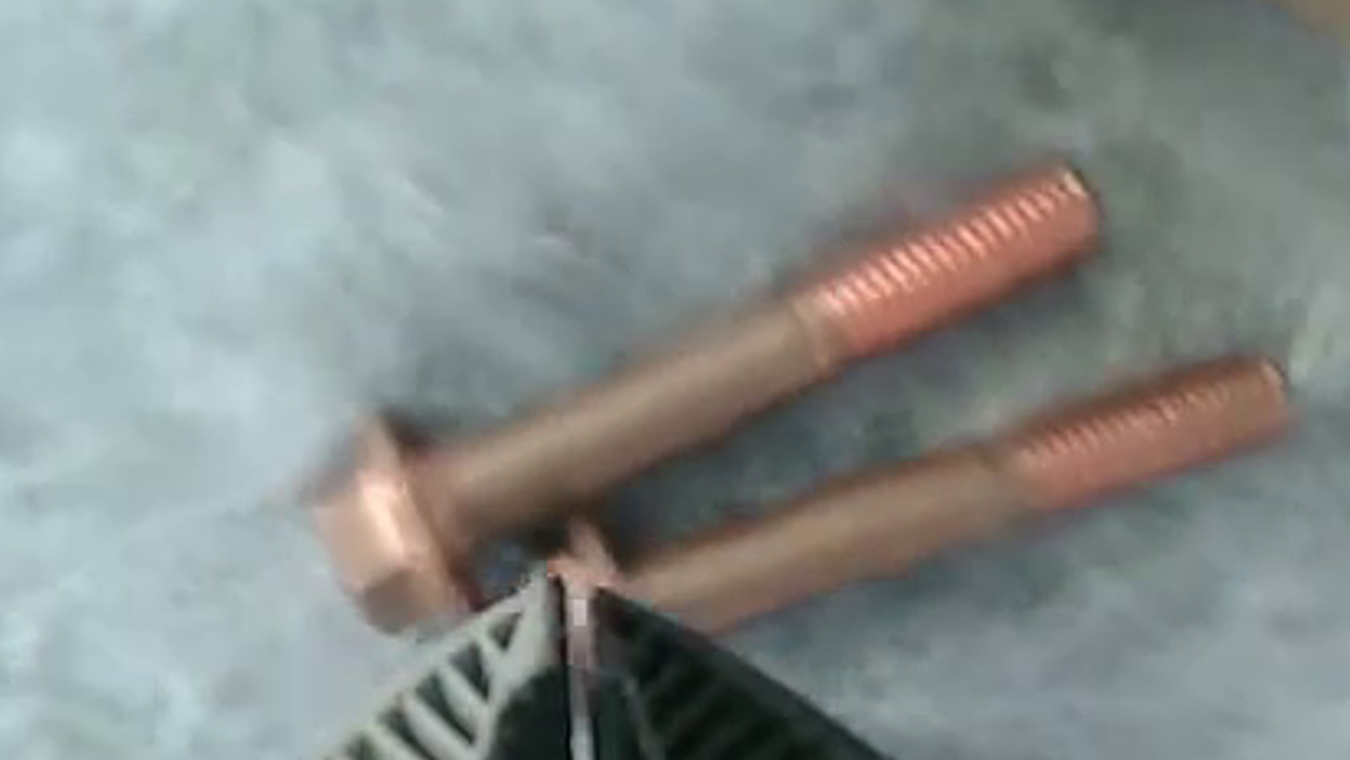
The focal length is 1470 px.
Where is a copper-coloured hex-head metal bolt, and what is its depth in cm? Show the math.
Pixel: (407, 519)
Endpoints: (331, 551), (1079, 260)
Span in pixels = √((1079 - 331)² + (551 - 260)²) = 803 px
Real span ≈ 7.3 cm
Distance = focal length × real span / span in pixels = 1470 × 7.3 / 803 = 13.4 cm
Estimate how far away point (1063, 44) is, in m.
0.13
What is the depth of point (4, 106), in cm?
12.8
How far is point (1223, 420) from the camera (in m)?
0.13
